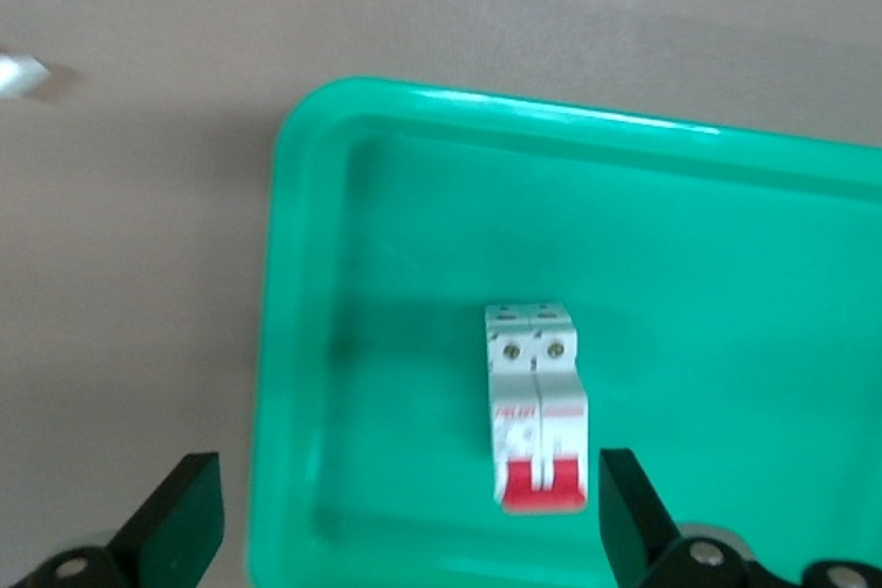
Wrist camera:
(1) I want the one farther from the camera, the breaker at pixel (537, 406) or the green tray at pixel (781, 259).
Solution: the green tray
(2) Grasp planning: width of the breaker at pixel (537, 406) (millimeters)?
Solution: around 36 mm
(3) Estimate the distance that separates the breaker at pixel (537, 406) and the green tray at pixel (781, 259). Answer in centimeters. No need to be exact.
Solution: around 14 cm
